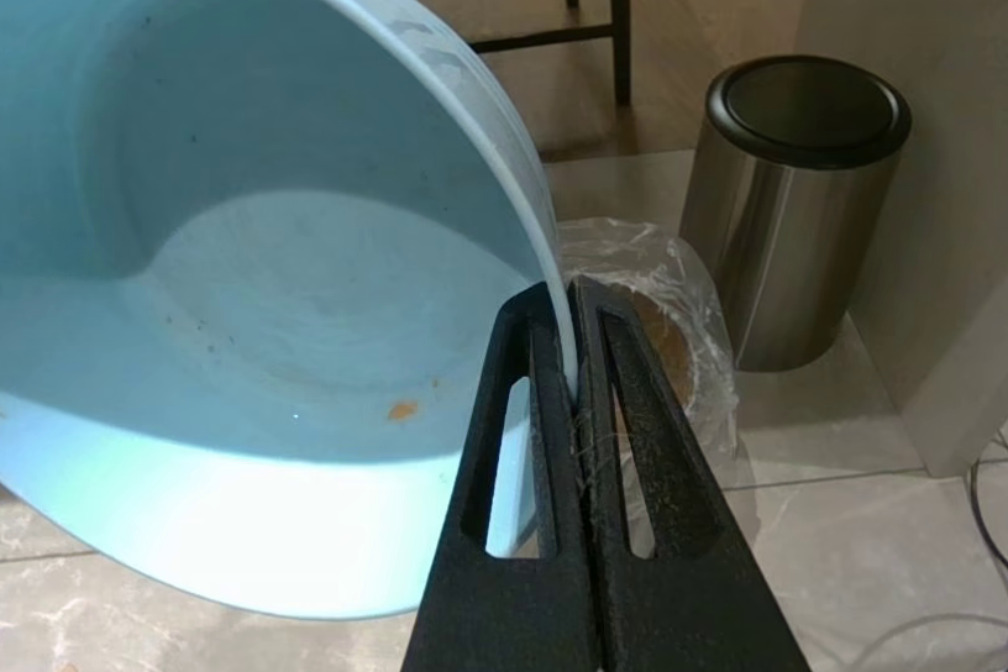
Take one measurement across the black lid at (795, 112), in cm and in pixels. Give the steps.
Physical span ≈ 19.8 cm
Endpoints: (708, 112), (908, 112)
Apparent span = 908 − 708 = 200 px
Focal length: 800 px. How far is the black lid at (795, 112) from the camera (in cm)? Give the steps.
Distance from the camera = focal length × physical span ÷ apparent span = 800 × 19.8 ÷ 200 = 79.2 cm
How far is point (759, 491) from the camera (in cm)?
86.7
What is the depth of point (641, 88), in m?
1.441
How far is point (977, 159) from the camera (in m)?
0.730
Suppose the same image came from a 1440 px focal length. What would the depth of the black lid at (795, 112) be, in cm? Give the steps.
Distance from the camera = focal length × physical span ÷ apparent span = 1440 × 19.8 ÷ 200 = 142.6 cm
